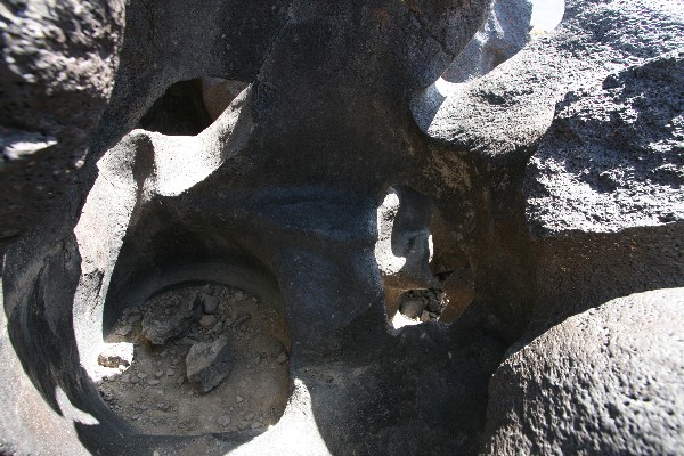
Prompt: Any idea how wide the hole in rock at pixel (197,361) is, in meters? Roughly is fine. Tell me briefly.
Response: 0.5 m or so.

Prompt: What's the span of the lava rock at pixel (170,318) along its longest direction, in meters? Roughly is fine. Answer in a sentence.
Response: I'd say 0.2 m.

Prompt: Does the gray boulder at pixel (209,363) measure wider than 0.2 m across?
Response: No.

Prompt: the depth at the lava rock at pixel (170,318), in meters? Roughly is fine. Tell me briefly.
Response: 2.3 m or so.

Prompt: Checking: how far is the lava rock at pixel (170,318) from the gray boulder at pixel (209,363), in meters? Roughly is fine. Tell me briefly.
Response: Estimated: 0.2 m.

